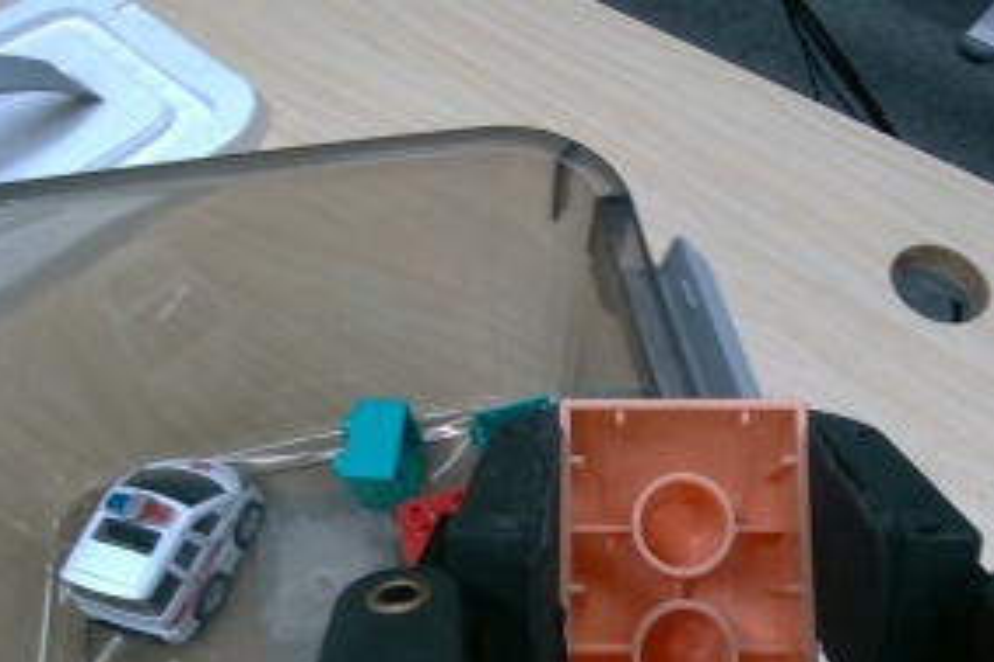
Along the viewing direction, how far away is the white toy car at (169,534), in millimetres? The depth is 246 millimetres.
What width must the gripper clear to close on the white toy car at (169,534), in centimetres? Best guess: 4.8 centimetres.
